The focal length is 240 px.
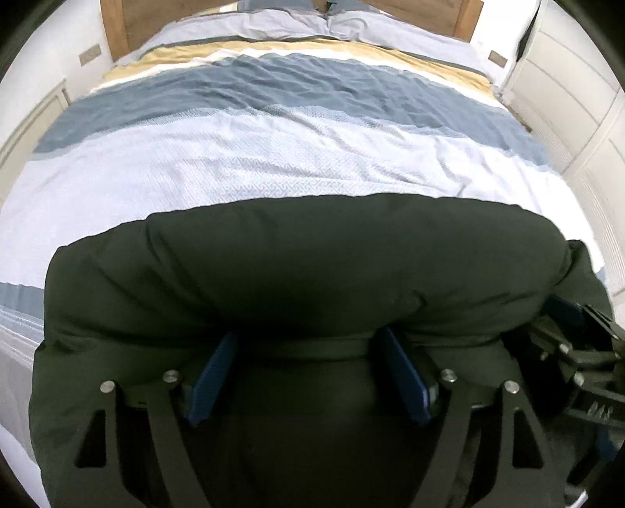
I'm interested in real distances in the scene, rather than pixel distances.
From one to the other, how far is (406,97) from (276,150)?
1.101ft

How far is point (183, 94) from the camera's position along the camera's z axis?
0.344m

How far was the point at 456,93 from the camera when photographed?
0.466 meters

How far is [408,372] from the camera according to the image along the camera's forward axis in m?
0.076

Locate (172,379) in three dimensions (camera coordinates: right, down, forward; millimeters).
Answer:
(-47, 40, 65)

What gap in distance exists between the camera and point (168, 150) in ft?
0.877

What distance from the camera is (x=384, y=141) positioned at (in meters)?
0.300

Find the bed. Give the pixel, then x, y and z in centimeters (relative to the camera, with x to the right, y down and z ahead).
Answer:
(273,156), at (-4.3, -12.9, 26.7)

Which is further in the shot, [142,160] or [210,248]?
[142,160]

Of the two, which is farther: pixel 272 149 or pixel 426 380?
pixel 272 149

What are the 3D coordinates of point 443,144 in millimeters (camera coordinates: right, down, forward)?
(223, -196, 316)

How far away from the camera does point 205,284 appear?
86 mm

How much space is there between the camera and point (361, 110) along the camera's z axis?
331mm

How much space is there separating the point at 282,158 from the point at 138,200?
18.4 cm

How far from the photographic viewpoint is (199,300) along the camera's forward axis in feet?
0.291

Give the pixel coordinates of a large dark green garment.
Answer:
[305,269]

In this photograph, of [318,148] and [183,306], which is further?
[318,148]

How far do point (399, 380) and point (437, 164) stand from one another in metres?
0.321

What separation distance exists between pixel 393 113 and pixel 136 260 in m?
0.426
